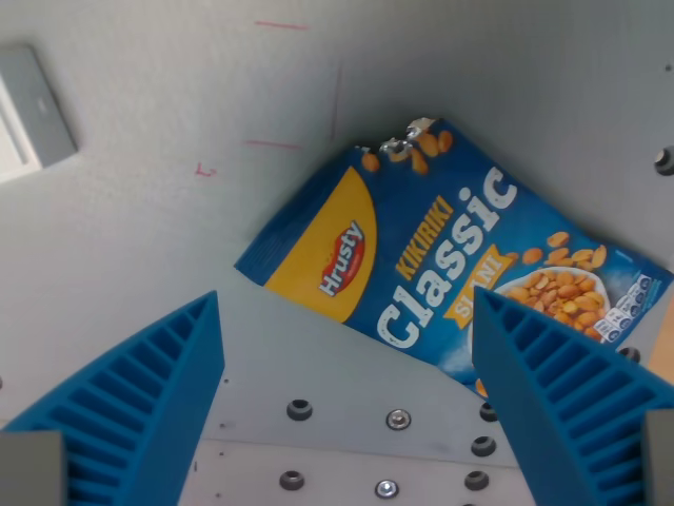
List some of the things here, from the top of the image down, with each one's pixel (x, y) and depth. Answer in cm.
- white plastic box: [34, 135], 33.8 cm
- blue peanut snack bag: [393, 245], 36.8 cm

